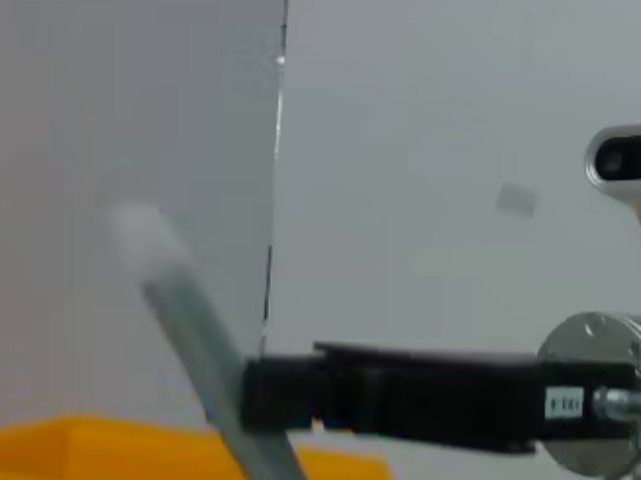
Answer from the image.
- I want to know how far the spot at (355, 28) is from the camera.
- Somewhere near 96.2 cm.
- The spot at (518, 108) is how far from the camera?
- Its depth is about 92.4 cm.
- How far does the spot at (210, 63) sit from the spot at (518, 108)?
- 23.7 cm
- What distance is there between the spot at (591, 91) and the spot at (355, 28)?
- I'd say 19.3 cm.
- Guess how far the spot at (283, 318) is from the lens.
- Roughly 98.2 cm.
